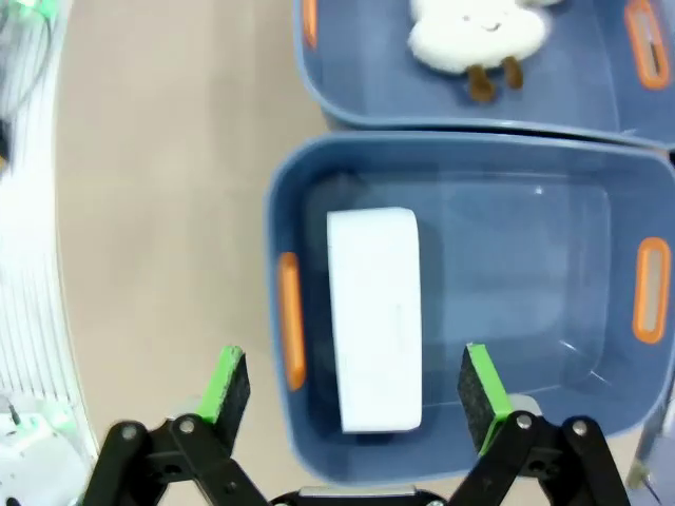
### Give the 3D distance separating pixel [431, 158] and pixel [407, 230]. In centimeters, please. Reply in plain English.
The 3D distance between pixel [431, 158] and pixel [407, 230] comes to 5.8 cm.

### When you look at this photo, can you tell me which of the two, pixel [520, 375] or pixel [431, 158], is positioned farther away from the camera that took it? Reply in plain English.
Out of pixel [520, 375] and pixel [431, 158], the one further from the camera is pixel [520, 375].

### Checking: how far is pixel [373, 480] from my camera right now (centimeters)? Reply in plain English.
The estimated depth of pixel [373, 480] from the camera is 20.3 cm.

